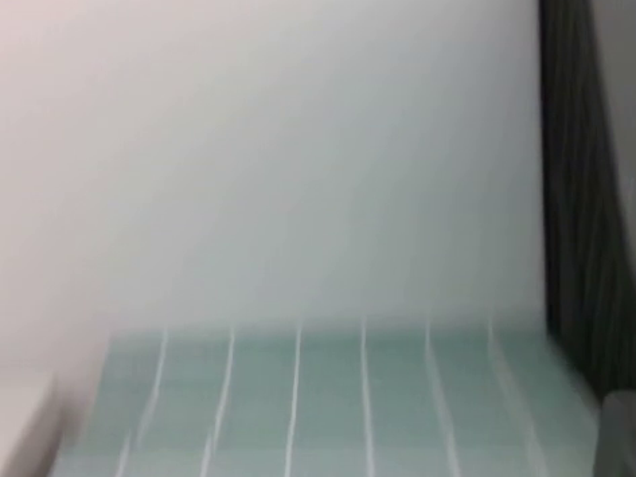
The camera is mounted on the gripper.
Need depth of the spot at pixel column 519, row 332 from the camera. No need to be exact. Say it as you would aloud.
Twenty-four inches.
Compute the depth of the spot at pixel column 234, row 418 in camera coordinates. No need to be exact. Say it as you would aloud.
Twenty-one inches.
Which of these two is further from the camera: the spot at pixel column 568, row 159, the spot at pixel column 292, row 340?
The spot at pixel column 292, row 340.
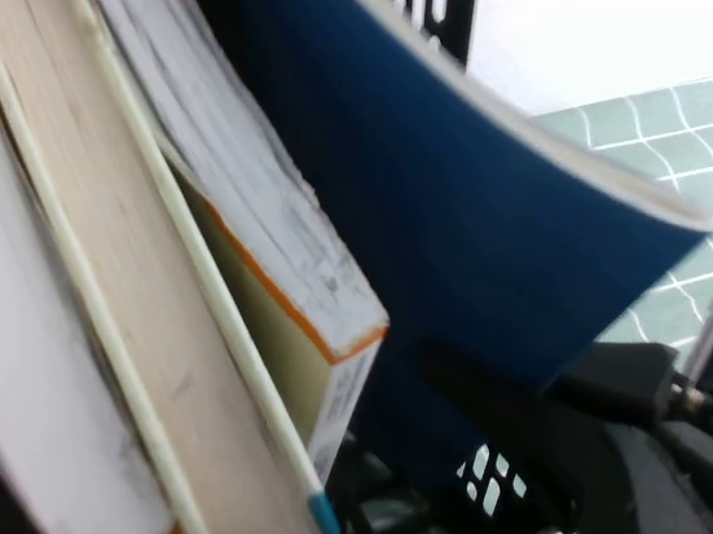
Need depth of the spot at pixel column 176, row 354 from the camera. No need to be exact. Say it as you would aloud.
Five inches.
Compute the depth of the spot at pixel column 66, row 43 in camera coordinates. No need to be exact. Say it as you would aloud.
Six inches.
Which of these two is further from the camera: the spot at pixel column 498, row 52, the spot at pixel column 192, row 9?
The spot at pixel column 498, row 52.
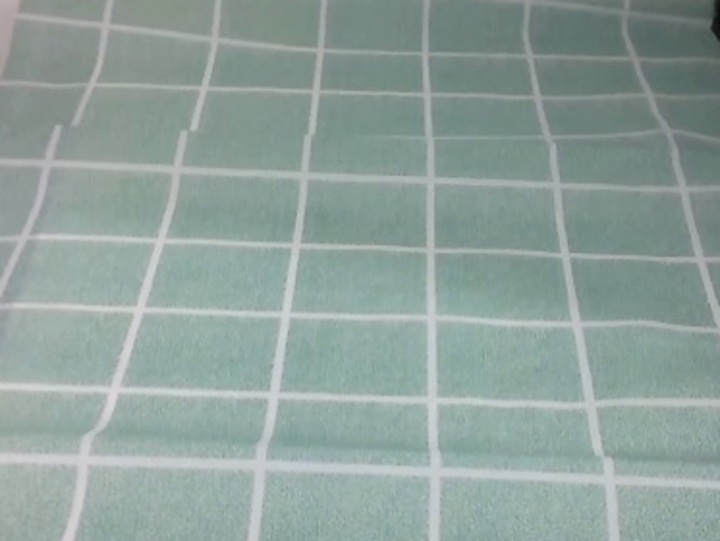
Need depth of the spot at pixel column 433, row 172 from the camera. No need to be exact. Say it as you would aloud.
Eighteen inches.
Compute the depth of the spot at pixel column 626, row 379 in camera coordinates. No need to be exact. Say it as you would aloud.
Fourteen inches.
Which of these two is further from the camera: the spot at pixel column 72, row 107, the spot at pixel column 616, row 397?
The spot at pixel column 72, row 107.
